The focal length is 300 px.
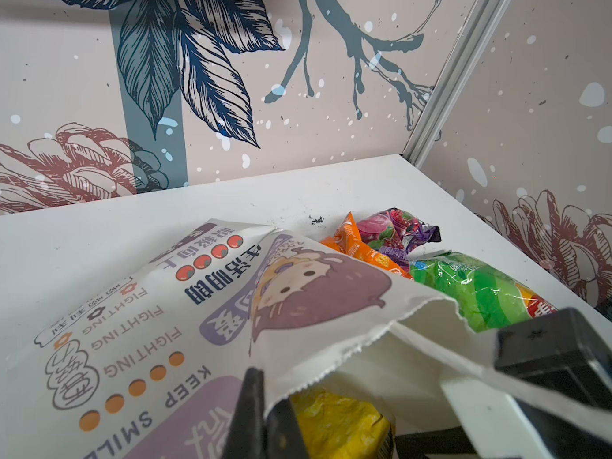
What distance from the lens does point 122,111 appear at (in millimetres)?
383

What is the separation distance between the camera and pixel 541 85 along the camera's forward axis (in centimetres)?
57.5

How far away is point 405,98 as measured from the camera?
0.68 meters

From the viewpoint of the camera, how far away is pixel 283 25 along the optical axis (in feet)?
1.44

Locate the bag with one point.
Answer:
[160,321]

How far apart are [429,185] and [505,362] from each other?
632 millimetres

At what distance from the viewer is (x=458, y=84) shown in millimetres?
684

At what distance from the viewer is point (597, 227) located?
56.6cm

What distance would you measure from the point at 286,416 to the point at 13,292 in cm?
39.8

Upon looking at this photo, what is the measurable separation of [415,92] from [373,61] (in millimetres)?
160

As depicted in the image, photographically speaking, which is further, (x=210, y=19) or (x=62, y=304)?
(x=210, y=19)

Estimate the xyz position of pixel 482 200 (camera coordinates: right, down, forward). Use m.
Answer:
(0.369, -0.062, 0.705)

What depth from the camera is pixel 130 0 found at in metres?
0.32

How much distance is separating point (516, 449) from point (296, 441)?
0.08m

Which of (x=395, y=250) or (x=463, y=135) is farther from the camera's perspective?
(x=463, y=135)

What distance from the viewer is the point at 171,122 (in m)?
0.43

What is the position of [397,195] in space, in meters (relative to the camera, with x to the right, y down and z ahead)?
(0.178, -0.066, 0.635)

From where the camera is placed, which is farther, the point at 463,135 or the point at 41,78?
the point at 463,135
